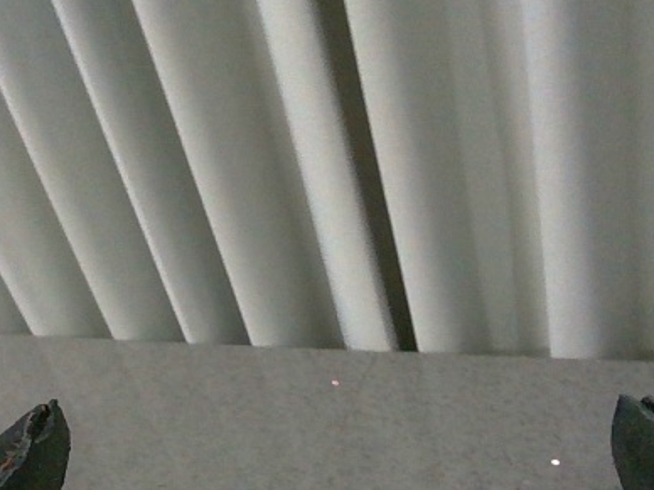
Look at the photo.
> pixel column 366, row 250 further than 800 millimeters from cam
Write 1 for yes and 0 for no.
0
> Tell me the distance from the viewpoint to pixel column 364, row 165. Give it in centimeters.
Depth: 54.9 centimeters.
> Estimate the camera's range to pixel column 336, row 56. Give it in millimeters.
Around 509 millimeters.
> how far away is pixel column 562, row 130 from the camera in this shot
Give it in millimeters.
Somewhere near 473 millimeters.
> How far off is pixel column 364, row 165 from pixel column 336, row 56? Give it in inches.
Close to 3.6 inches.
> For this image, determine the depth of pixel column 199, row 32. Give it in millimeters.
Depth: 533 millimeters.
